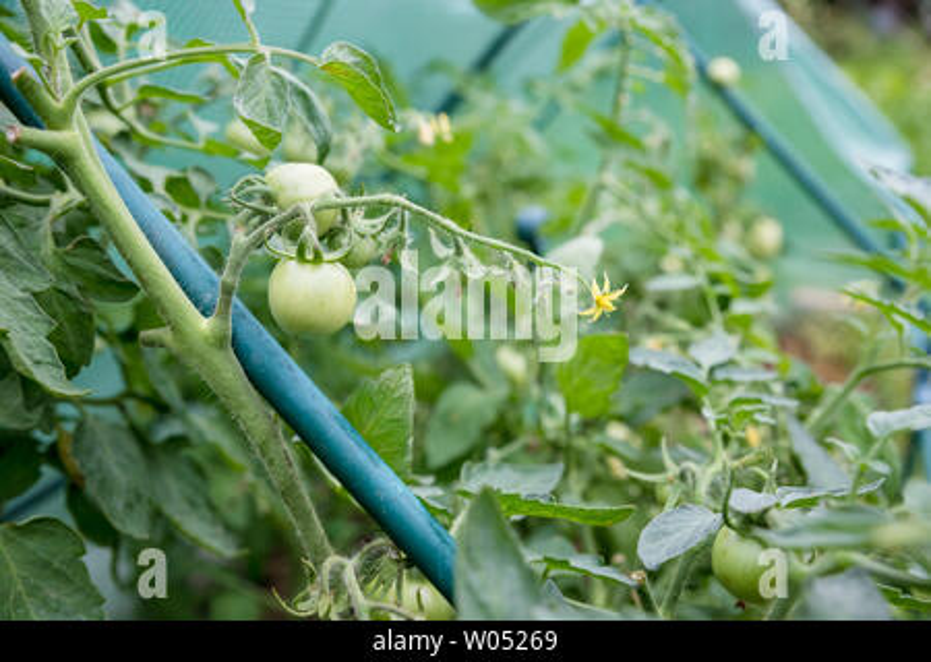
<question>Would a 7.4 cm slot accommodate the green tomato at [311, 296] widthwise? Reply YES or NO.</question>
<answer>YES</answer>
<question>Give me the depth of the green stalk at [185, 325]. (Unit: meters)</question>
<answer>~0.525 m</answer>
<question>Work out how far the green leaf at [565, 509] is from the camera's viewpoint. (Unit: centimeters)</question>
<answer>~53.5 cm</answer>
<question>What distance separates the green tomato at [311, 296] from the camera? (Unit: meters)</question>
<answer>~0.518 m</answer>
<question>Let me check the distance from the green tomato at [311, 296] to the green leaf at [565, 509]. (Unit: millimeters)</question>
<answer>~140 mm</answer>
